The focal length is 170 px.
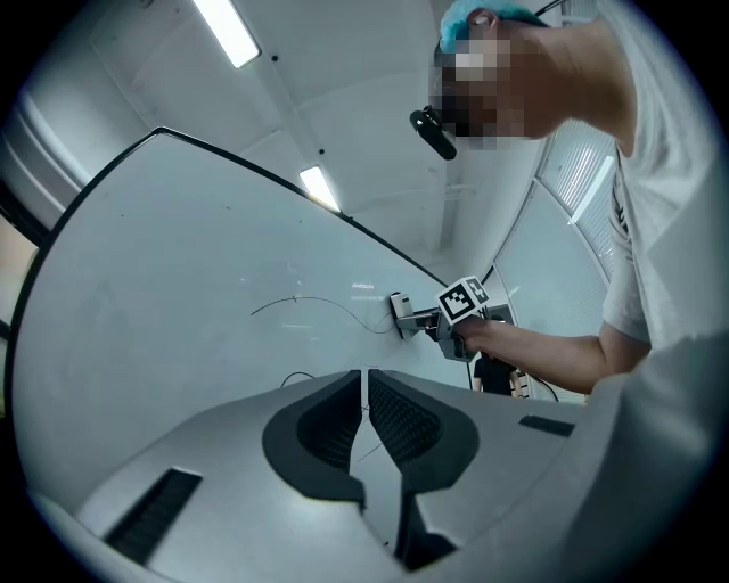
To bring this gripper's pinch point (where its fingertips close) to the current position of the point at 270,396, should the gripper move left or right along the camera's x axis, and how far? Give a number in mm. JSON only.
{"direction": "left", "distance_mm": 52}

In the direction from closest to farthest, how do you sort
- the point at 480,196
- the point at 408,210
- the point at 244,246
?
1. the point at 244,246
2. the point at 480,196
3. the point at 408,210

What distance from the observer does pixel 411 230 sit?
8.892 ft

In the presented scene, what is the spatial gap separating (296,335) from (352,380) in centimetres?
18.0

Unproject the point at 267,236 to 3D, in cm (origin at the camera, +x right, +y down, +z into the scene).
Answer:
(-16.8, -9.4, 26.8)

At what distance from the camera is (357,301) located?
36.2 cm

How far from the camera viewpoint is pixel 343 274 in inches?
14.32

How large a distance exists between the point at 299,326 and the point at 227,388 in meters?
0.13

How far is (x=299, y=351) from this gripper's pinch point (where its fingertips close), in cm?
16.8

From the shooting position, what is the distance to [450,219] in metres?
2.49

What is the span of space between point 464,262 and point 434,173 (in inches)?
58.39

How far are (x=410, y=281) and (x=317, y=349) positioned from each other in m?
0.41

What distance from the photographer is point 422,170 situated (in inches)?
70.50

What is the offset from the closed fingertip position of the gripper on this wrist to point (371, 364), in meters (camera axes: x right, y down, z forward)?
(0.007, 0.093, 0.211)

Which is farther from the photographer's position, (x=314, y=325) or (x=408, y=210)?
(x=408, y=210)

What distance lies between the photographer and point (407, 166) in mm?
1761

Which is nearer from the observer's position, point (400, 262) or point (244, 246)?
point (244, 246)

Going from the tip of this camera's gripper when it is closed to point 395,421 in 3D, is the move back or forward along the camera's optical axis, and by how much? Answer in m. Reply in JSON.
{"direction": "back", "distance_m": 0.034}

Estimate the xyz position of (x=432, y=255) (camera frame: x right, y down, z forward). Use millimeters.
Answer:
(1318, -676, 3176)

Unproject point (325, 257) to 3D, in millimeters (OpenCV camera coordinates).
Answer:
(-80, -67, 345)

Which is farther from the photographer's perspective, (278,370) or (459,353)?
(459,353)

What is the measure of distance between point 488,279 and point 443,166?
1579 millimetres

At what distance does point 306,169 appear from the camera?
4.071 ft

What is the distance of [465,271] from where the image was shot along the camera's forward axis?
8.597 feet

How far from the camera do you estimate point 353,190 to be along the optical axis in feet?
6.68

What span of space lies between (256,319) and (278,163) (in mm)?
1974

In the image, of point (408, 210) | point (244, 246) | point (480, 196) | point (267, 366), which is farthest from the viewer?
point (408, 210)
